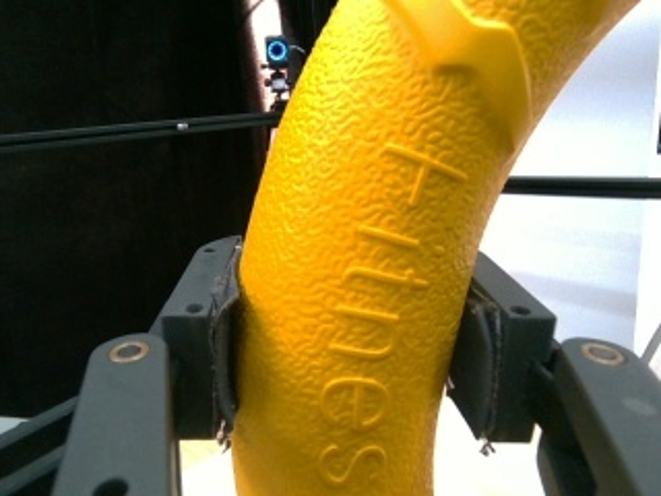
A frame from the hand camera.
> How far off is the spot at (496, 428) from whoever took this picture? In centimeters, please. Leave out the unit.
8
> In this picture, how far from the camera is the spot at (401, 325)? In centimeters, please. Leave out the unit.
7
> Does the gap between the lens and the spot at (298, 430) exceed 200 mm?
no
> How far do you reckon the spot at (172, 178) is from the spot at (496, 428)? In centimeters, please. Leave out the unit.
129
